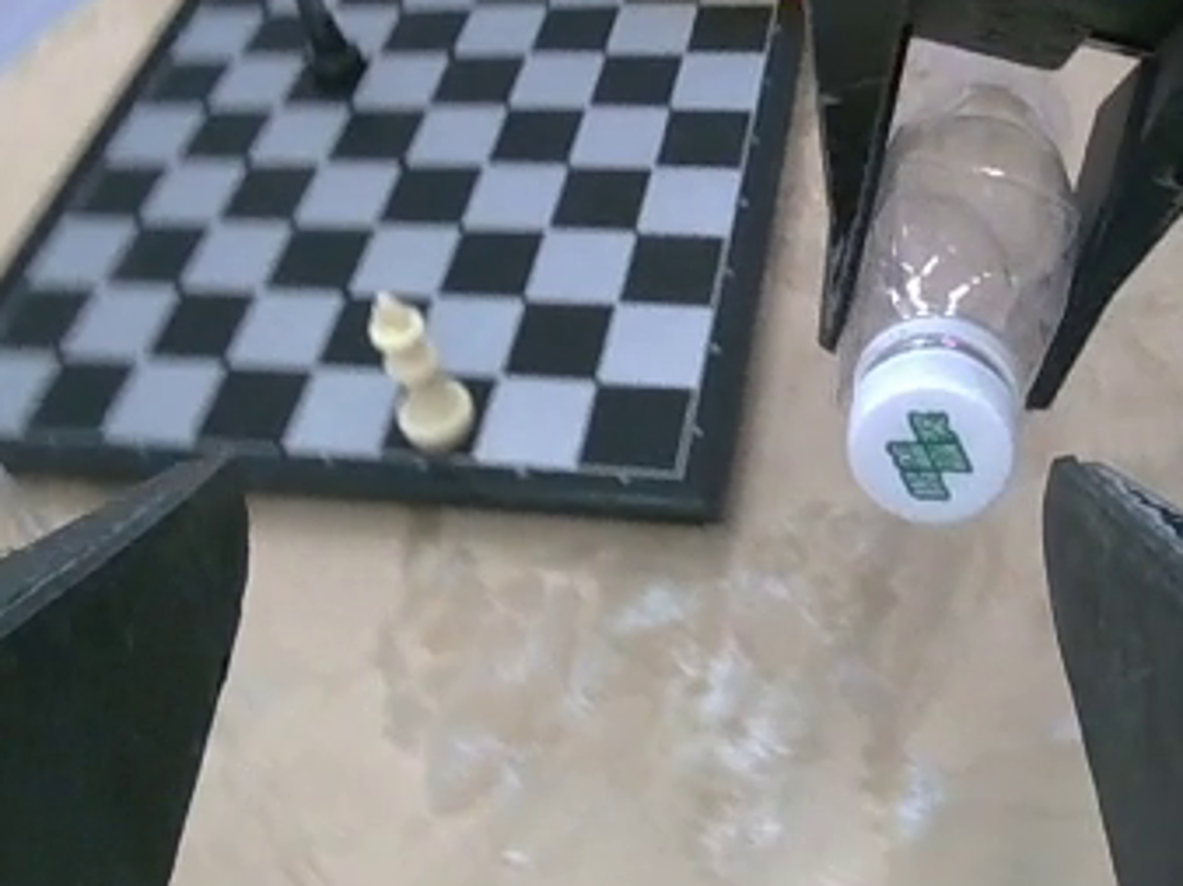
**Question:** With image rows numbered from the top starting at zero, is the row number of the white cap at (929, 404) larger than that of the bottle at (978, 225)?
**Answer:** yes

**Question:** If the gripper is at the image centre, which way, right or left, must it move in the image to get away from the white cap at (929, 404)?
**Answer:** left

**Question:** If pixel rows were numbered from the bottom of the photo upward, which of the bottle at (978, 225) or the white cap at (929, 404) would sit on a lower-numbered row?
**Answer:** the white cap

**Question:** If you push the bottle at (978, 225) toward the centre of the photo, on which side of it are you, left or right?
**Answer:** right

**Question:** Which direction of camera yaw, right or left, would take the bottle at (978, 225) farther from the middle of the image?
**Answer:** left

